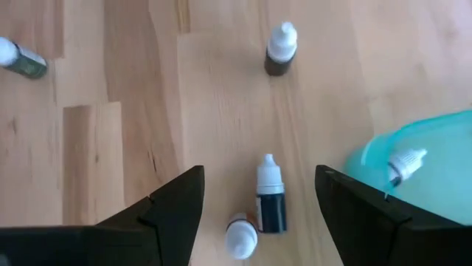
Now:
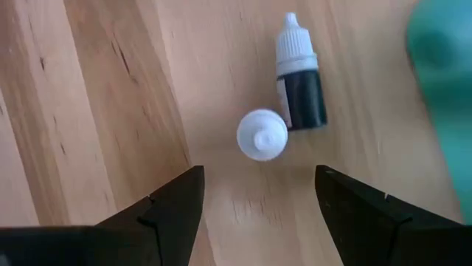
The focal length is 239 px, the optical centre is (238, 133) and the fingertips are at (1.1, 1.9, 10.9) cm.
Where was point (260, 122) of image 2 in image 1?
[239, 235]
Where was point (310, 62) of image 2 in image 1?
[278, 189]
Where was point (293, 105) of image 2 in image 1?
[264, 216]
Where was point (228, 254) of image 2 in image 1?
out of view
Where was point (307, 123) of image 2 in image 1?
[273, 230]
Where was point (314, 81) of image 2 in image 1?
[280, 201]
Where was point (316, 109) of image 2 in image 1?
[280, 221]
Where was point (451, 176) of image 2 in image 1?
out of view
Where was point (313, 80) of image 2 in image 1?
[280, 201]
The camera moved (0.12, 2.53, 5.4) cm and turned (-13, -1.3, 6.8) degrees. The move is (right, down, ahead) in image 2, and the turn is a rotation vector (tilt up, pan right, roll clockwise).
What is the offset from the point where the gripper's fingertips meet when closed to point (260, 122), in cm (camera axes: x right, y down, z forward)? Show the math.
Match in image 1: (239, 235)
Lens distortion: small
With the camera's turn undone = (239, 235) rotated by (13, 1.3, -6.8) degrees = (252, 175)
Shift in y = 175 − 122 = 53 px
Pixels from centre = 175 − 133 = 42 px
Depth = (focal length × move down − pixels from centre × move ahead) / shift = (239 × 2.53 − 42 × 5.4) / 53 = (604.67 − 226.8) / 53 = 377.87 / 53 = 7.1 cm
Right of the camera = (x − centre x) × depth / focal length = (260 − 238) × 7.1 / 239 = 0.7 cm
Down from the camera = (y − centre y) × depth / focal length = (122 − 133) × 7.1 / 239 = -0.3 cm
Offset = (right, down, depth) − fingertips = (0.7, -0.3, 7.1) − (1.1, 1.9, 10.9) = (-0.4, -2.2, -3.8) cm
Between the fingers? no
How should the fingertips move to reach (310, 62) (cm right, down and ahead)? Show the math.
Match in image 1: (278, 189)
Lens distortion: small
With the camera's turn undone = (278, 189) rotated by (13, 1.3, -6.8) degrees = (286, 129)
Shift in y = 129 − 62 = 67 px
Pixels from centre = 129 − 133 = -4 px
Depth = (focal length × move down − pixels from centre × move ahead) / shift = (239 × 2.53 − (-4) × 5.4) / 67 = (604.67 − (-21.6)) / 67 = 626.27 / 67 = 9.3 cm
Right of the camera = (x − centre x) × depth / focal length = (310 − 238) × 9.3 / 239 = 2.8 cm
Down from the camera = (y − centre y) × depth / focal length = (62 − 133) × 9.3 / 239 = -2.8 cm
Offset = (right, down, depth) − fingertips = (2.8, -2.8, 9.3) − (1.1, 1.9, 10.9) = (1.7, -4.7, -1.6) cm
Between the fingers? no
